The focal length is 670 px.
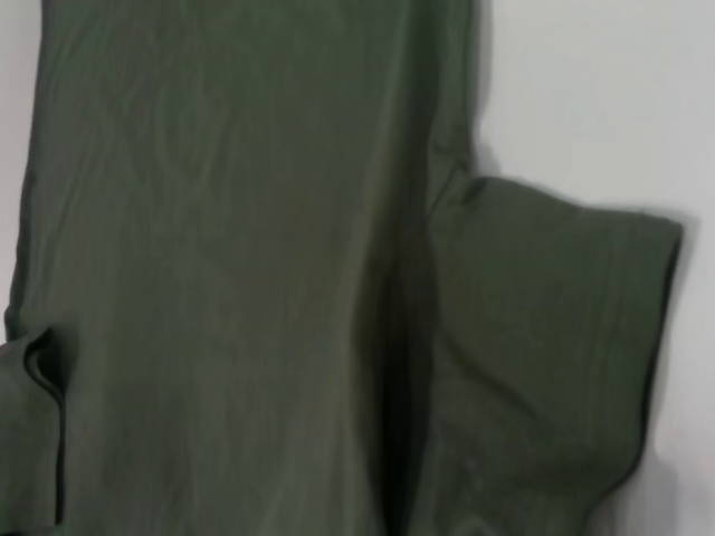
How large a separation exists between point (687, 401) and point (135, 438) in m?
0.332

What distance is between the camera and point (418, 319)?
0.910 ft

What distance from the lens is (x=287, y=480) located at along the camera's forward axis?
1.045 ft

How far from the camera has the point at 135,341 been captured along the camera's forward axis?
1.470 ft

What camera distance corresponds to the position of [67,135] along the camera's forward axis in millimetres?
600

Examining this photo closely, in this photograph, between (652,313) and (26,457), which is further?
(26,457)

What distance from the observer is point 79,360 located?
1.654 feet

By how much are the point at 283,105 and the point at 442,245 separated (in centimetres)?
15.1

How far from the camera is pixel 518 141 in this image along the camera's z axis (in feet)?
0.863

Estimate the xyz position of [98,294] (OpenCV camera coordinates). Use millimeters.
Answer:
(-194, 17, 500)

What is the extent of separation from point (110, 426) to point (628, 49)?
1.256 feet

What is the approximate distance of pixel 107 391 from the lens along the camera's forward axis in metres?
0.463

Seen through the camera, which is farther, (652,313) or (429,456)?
(429,456)

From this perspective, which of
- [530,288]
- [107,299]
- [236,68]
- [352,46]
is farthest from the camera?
[107,299]

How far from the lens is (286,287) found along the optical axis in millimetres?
345

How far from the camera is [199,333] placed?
1.299ft

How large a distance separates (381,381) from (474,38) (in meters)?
0.149

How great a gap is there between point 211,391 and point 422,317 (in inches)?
6.10

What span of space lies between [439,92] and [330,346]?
12.4 cm

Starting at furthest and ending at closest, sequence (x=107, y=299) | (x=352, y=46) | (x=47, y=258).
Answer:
(x=47, y=258), (x=107, y=299), (x=352, y=46)

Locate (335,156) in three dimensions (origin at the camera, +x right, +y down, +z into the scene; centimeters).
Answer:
(-1.4, -5.6, 33.5)

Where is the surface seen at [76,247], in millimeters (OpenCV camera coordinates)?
(-229, -19, 543)

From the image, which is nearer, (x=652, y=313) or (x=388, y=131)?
(x=652, y=313)
